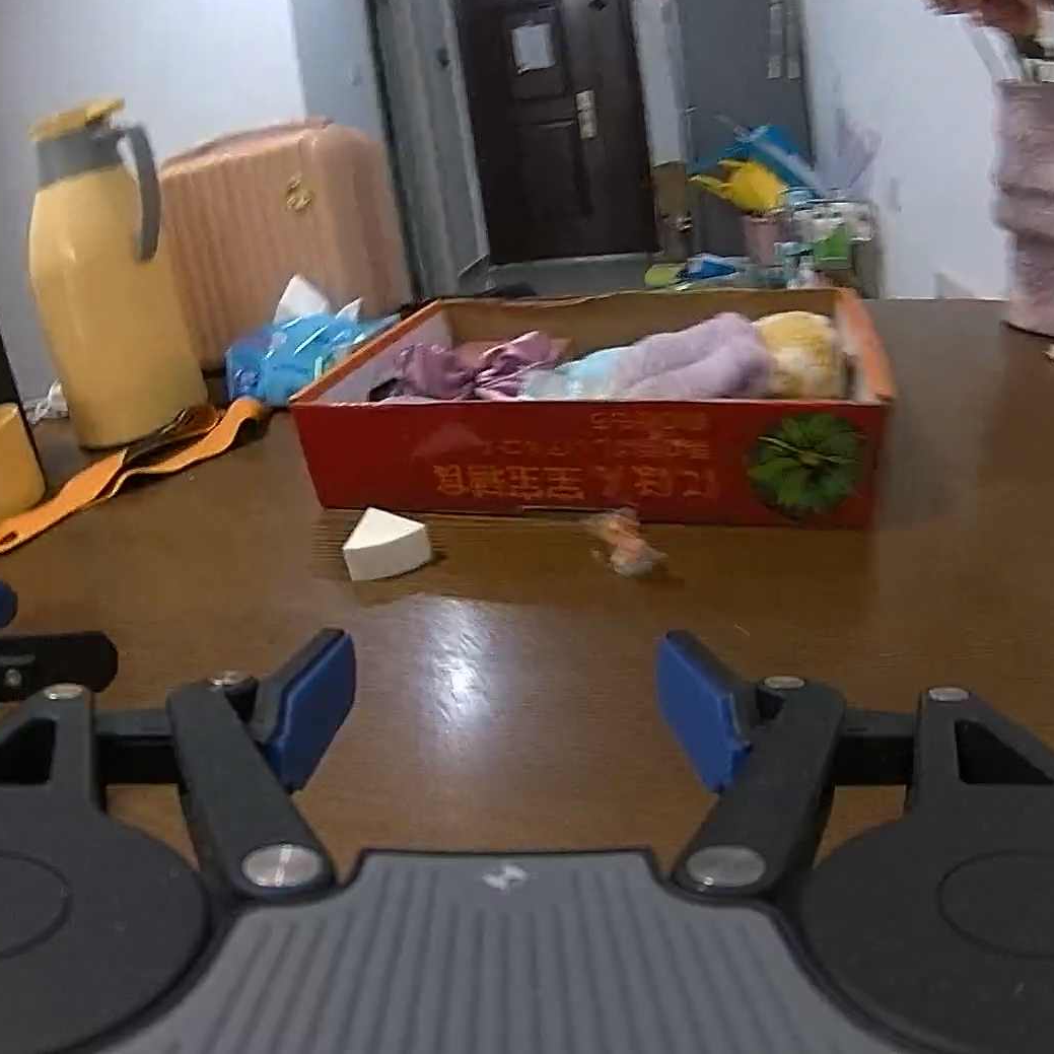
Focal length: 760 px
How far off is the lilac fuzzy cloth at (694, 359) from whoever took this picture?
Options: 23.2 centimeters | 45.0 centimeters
45.0 centimeters
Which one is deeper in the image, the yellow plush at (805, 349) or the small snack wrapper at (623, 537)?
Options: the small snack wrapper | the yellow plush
the yellow plush
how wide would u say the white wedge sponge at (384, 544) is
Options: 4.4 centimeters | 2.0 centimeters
4.4 centimeters
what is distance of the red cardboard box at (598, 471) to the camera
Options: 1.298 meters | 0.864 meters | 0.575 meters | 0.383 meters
0.383 meters
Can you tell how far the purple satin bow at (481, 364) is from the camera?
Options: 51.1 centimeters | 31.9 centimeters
51.1 centimeters
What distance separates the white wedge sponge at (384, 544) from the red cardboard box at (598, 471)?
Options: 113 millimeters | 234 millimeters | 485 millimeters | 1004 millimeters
113 millimeters
